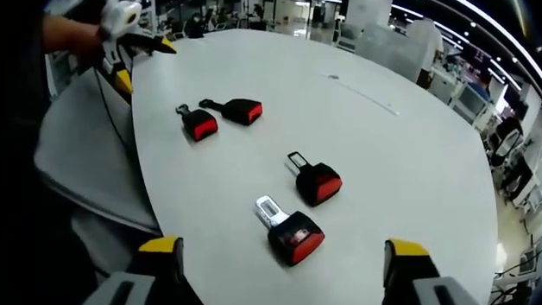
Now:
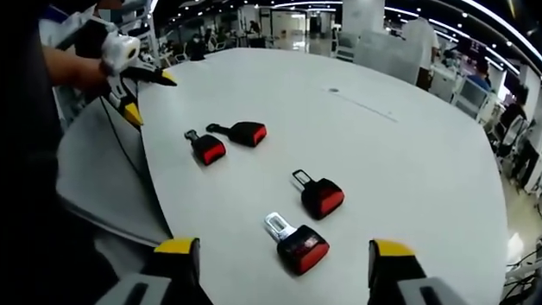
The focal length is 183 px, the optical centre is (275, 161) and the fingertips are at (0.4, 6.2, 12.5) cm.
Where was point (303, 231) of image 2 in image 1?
[297, 218]
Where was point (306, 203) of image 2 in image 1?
[301, 188]
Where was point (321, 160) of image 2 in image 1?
[318, 144]
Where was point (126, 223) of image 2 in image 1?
[107, 201]
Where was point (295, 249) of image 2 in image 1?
[289, 237]
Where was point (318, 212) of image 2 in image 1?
[313, 198]
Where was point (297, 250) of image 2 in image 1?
[291, 238]
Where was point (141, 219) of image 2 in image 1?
[124, 197]
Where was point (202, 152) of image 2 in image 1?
[193, 127]
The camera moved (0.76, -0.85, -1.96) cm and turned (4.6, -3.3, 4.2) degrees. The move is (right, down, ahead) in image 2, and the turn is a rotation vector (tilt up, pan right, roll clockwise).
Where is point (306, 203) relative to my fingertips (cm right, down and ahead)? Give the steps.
Match in image 1: (301, 188)
Lens distortion: too large to triangulate
Depth ≈ 25.1 cm
Right of the camera ≈ 4.4 cm
Down from the camera ≈ 5.9 cm
Offset = (right, down, depth) - fingertips = (4.4, 5.9, 25.1) - (0.4, 6.2, 12.5) = (4.0, -0.3, 12.6) cm
If I closed now, would that point be between the fingertips? no
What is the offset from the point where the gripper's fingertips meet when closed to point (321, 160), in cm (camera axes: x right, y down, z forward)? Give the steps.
Match in image 1: (318, 144)
Lens distortion: small
With the camera's turn undone = (318, 144) rotated by (-4.6, 3.3, -4.2) degrees = (328, 155)
Shift in x = 328 - 321 = 7 px, too small to triangulate
Depth ≈ 33.1 cm
Right of the camera = (x - centre x) × depth / focal length = (321 - 275) × 33.1 / 183 = 8.3 cm
Down from the camera = (y - centre y) × depth / focal length = (160 - 161) × 33.1 / 183 = -0.2 cm
Offset = (right, down, depth) - fingertips = (8.3, -0.2, 33.1) - (0.4, 6.2, 12.5) = (7.9, -6.4, 20.6) cm
If I closed now, would that point be between the fingertips? no
